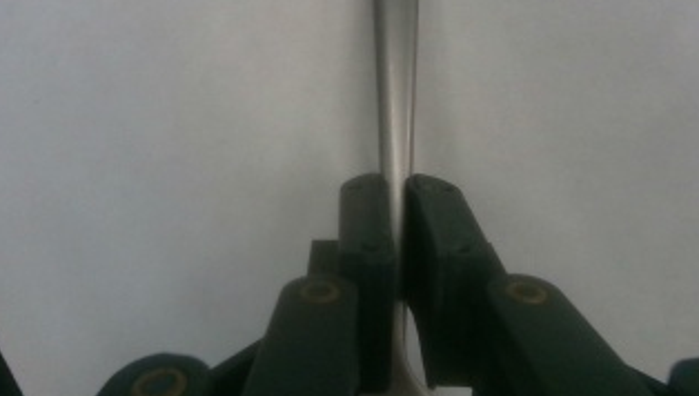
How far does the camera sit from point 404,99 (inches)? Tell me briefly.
Close to 4.5 inches.

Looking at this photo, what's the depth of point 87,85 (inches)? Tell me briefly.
Maybe 4.9 inches.

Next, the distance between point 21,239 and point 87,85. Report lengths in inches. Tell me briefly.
roughly 1.7 inches

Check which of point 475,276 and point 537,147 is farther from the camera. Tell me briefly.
Point 537,147, it's more distant.

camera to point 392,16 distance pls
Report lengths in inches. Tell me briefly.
Its depth is about 4.4 inches.

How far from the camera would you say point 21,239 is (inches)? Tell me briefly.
Approximately 5.0 inches.

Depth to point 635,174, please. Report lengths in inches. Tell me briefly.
Roughly 5.0 inches from the viewpoint.

